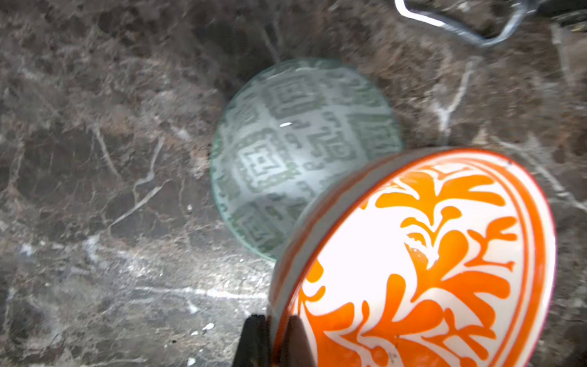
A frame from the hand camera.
Comparing how far pixel x=199, y=16 and pixel x=500, y=290 are from the camera, the farther is pixel x=199, y=16.
Straight-line distance, pixel x=20, y=290 to pixel x=407, y=204: 265 millimetres.
The estimated distance from pixel x=144, y=110 to pixel x=500, y=290 is 224 millimetres.
The z-distance from the camera to pixel x=20, y=290 is 214 millimetres.
The camera is separated from pixel x=543, y=82 by 275 millimetres.
Straight-line distance, pixel x=199, y=16 to pixel x=543, y=82: 294 millimetres.
The distance from the camera to pixel x=144, y=110 comes out to 208 millimetres.
Seen from the camera, pixel x=39, y=249 lies at a depth of 211 millimetres.
